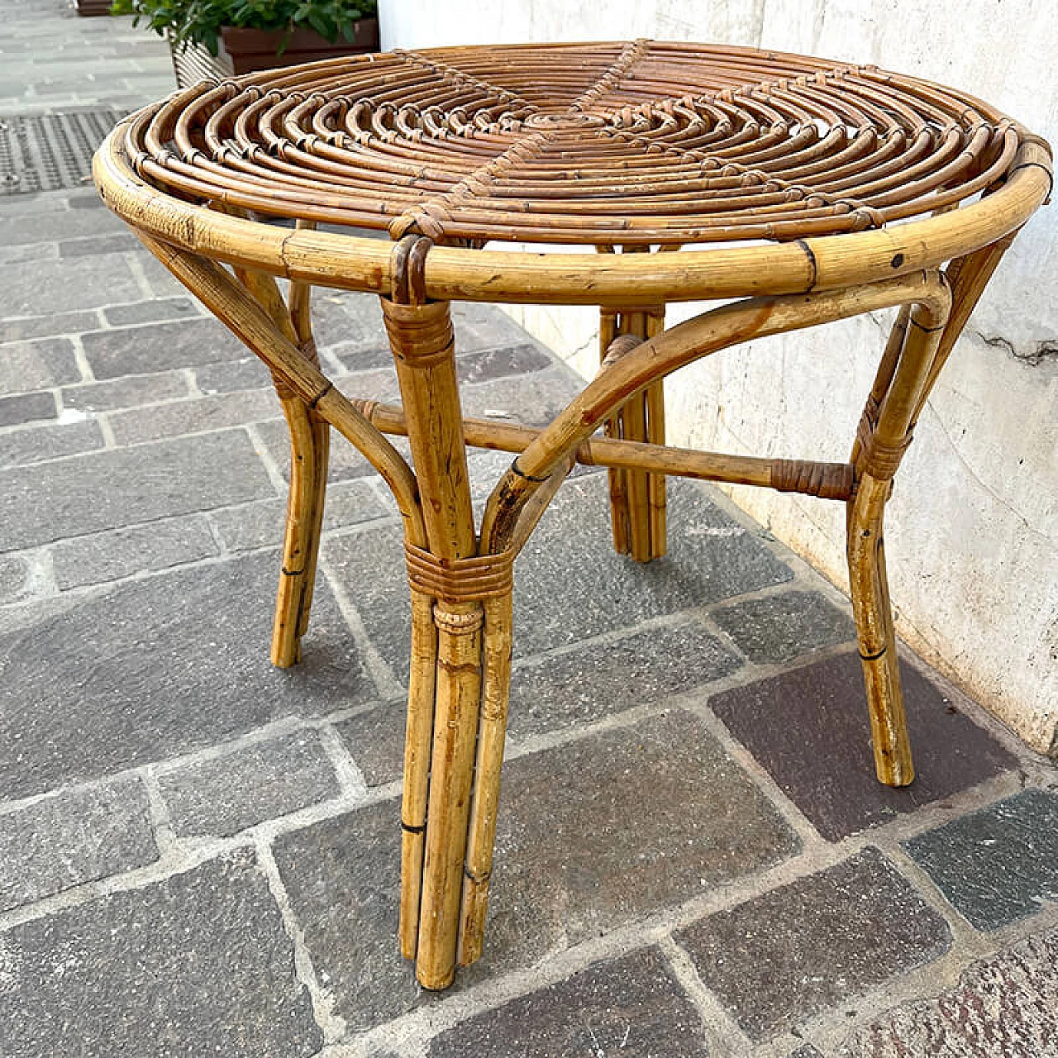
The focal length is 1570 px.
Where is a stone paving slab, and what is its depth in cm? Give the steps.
Pixel: (542, 857)
Edges: (309, 929), (758, 793)
Size in pixels = sqrt((758 - 309)^2 + (929 - 793)^2) = 469 px
Physical size ≈ 36.2 cm
Distance from the camera = focal length * physical size / size in pixels = 1570 * 36.2 / 469 = 121.2 cm
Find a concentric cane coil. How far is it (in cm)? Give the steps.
Pixel: (581, 142)
Edges: (124, 142), (1019, 142)
Size in pixels = 1019 - 124 = 895 px
Physical size ≈ 61.0 cm
Distance from the camera = focal length * physical size / size in pixels = 1570 * 61.0 / 895 = 107.0 cm
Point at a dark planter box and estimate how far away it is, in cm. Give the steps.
Pixel: (265, 50)
Edges: (173, 64), (378, 35)
Size in pixels = sqrt((378 - 173)^2 + (64 - 35)^2) = 207 px
Physical size ≈ 35.7 cm
Distance from the camera = focal length * physical size / size in pixels = 1570 * 35.7 / 207 = 270.8 cm
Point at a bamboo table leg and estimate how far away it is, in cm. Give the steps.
Pixel: (445, 664)
Edges: (435, 305), (450, 982)
Size in pixels = sqrt((450 - 435)^2 + (982 - 305)^2) = 677 px
Physical size ≈ 45.5 cm
Distance from the camera = focal length * physical size / size in pixels = 1570 * 45.5 / 677 = 105.5 cm
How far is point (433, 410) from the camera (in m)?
0.943
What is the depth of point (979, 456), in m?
1.310
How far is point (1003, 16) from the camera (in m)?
1.210
